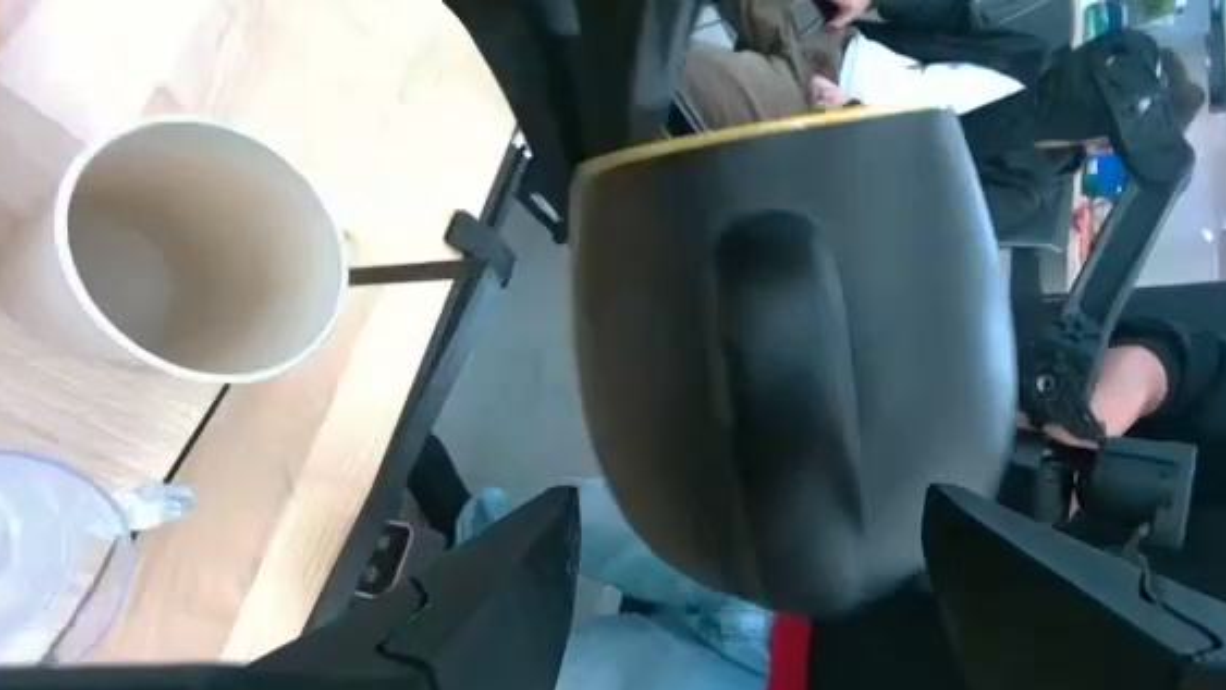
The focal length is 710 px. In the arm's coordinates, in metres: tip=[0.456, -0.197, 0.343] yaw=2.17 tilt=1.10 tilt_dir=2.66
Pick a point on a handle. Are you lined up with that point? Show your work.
Handle: at (785, 392)
Where the gripper would land if it went straight down: (124, 492)
Error right in the picture: about 0.017 m
Error up in the picture: about 0.021 m
Picture right, in the arm's axes = (cos(yaw), sin(yaw)) = (cos(2.17), sin(2.17)) = (-0.564, 0.826)
Picture up, in the arm's axes = (-sin(yaw), cos(yaw)) = (-0.826, -0.564)
Move = error right * picture right + error up * picture up = 0.017 * (-0.564, 0.826) + 0.021 * (-0.826, -0.564) = (-0.027, 0.002) m
Goal = tip + move = (0.456, -0.197) + (-0.027, 0.002) = (0.429, -0.195) m
Length of the move = sqrt((-0.027)^2 + 0.002^2) = 0.027 m
Lined up (within 0.02 m)? 0.027 >= 0.02, so no
